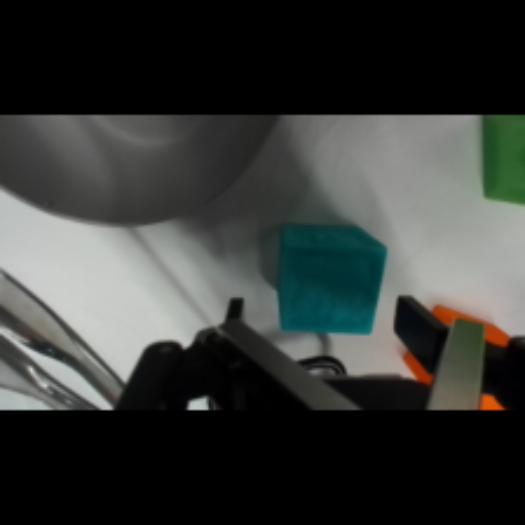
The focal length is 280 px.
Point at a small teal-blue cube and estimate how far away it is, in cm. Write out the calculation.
Pixel: (331, 280)
Edge pixels: (279, 276), (379, 281)
Apparent size = √((379 - 279)² + (281 - 276)²) = 100 px
Physical size ≈ 5.7 cm
Distance = focal length × physical size / apparent size = 280 × 5.7 / 100 = 16.0 cm
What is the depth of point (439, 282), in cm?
21.8
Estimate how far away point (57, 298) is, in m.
0.223
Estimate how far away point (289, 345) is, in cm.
23.7
